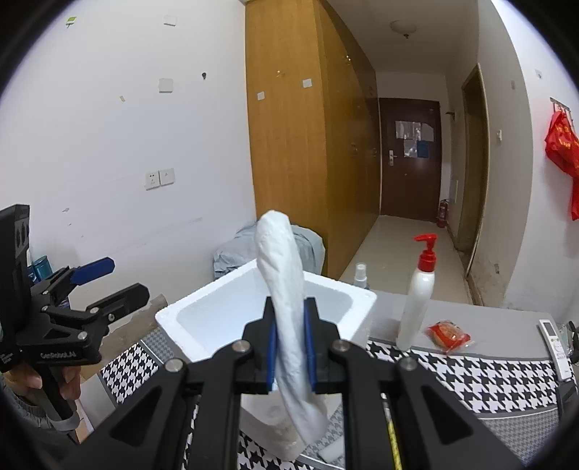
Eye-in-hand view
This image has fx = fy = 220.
Between the white pump bottle at 418,300 and the spot at 309,125, the more distant from the lens is the spot at 309,125.
The real-world distance between the white folded cloth at 286,311 and the red packet at 449,335 is approximately 36.7cm.
Looking through the camera, the spot at 367,182 is about 240.8cm away.
Seen from the camera, of the white foam box at 356,302 and the small spray bottle at 360,276 the further one is the small spray bottle.
The red packet at 449,335 is at a depth of 29.1cm.
When the white folded cloth at 286,311 and the spot at 297,128 are compared by camera distance, the farther is the spot at 297,128.
The estimated distance from the white foam box at 356,302 to the small spray bottle at 360,276 is 14.5cm.
